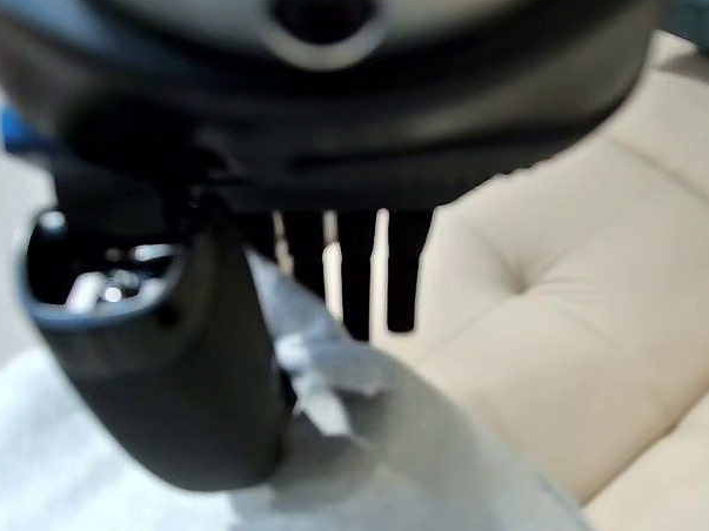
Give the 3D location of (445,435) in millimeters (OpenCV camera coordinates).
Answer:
(28, 53, 109)

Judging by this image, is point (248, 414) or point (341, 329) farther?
point (341, 329)

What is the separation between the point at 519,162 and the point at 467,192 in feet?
0.036

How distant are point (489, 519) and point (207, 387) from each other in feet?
0.309

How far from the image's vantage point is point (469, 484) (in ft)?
0.346

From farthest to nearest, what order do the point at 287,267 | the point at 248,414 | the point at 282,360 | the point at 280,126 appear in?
the point at 287,267, the point at 282,360, the point at 248,414, the point at 280,126

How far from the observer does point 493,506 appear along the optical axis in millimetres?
106

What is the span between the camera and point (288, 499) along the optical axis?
0.294 feet

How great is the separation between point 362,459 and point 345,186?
7.3 cm

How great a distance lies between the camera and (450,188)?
0.069 metres

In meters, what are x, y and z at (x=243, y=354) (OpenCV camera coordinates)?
(-0.022, 0.017, 0.068)

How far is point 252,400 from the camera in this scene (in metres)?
0.073

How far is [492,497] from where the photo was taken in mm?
107

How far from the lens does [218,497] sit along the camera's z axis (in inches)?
3.67

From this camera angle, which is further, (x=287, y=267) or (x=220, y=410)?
(x=287, y=267)

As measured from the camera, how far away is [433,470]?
4.00 inches

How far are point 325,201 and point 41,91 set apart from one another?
45mm

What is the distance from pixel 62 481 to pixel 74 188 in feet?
0.310

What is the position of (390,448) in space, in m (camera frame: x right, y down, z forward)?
(0.010, 0.051, 0.098)

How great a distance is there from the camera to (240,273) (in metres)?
0.066

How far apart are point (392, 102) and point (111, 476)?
0.123 m

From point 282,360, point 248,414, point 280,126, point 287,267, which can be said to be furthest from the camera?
point 287,267

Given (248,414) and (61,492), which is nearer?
(248,414)
